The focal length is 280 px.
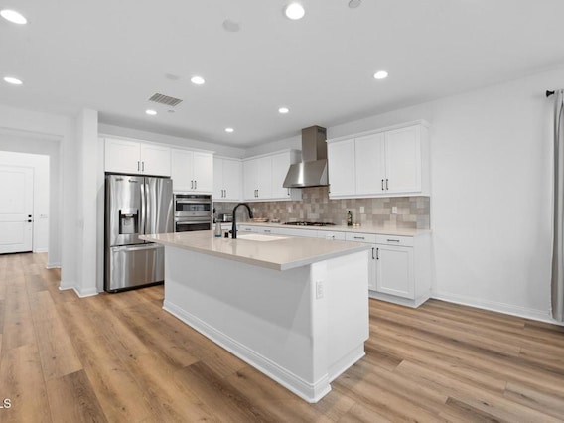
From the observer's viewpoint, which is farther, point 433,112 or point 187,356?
point 433,112

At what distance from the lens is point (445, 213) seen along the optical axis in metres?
3.62

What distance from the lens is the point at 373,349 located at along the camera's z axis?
2.38 m

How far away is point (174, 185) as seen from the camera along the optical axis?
494 centimetres

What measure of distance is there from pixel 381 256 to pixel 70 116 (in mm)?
4903

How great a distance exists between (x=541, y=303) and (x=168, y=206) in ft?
16.3

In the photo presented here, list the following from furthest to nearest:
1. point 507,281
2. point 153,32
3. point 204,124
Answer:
point 204,124, point 507,281, point 153,32

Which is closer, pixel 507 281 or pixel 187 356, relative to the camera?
pixel 187 356

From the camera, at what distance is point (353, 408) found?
168 centimetres

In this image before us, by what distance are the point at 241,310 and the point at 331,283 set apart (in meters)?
0.80

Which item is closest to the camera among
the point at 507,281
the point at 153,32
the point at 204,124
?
the point at 153,32

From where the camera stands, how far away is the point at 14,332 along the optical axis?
280 centimetres

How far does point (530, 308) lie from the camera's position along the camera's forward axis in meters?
2.99

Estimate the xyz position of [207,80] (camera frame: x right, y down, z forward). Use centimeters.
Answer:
(-81, -142, 311)

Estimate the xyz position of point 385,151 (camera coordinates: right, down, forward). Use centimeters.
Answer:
(142, -82, 385)

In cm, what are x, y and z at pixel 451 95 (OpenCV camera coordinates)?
(213, -145, 354)

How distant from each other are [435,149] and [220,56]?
2855 mm

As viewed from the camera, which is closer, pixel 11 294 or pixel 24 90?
pixel 24 90

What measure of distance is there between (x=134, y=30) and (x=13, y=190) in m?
7.88

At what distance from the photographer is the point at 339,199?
4.74 meters

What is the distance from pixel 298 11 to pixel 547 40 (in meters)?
2.16

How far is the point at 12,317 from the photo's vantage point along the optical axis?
10.4ft

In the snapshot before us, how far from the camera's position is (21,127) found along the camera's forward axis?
3.95 m
